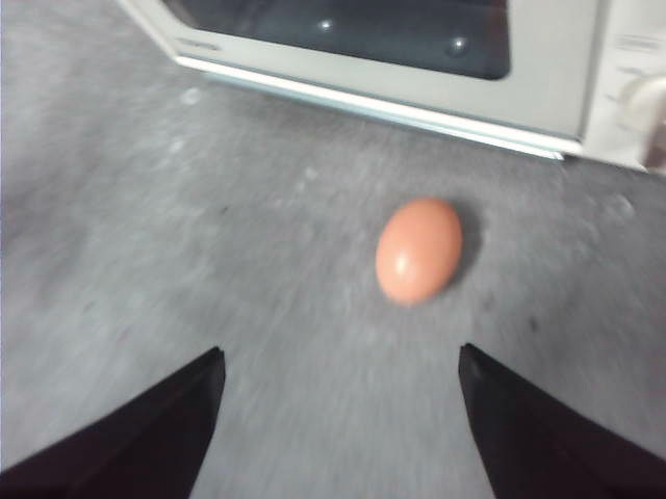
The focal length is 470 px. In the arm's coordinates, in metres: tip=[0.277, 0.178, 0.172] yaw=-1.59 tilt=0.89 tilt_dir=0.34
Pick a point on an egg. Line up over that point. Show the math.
Egg: at (419, 248)
Where the gripper would land: (448, 415)
Gap right in the image ≈ 0.000 m
Gap up in the image ≈ 0.077 m
Image right, in the arm's axes = (cos(yaw), sin(yaw)) = (cos(-1.59), sin(-1.59)) = (-0.019, -1.000)
Image up, in the arm's axes = (-sin(yaw), cos(yaw)) = (1.000, -0.019)
Move = gap right × image right + gap up × image up = 0.000 × (-0.019, -1.000) + 0.077 × (1.000, -0.019) = (0.077, -0.001) m
New position = tip + move = (0.277, 0.178) + (0.077, -0.001) = (0.354, 0.177) m
Length of the move = √(0.077² + (-0.001)²) = 0.077 m
Lined up already (within 0.02 m)? 0.077 ≥ 0.02, so no
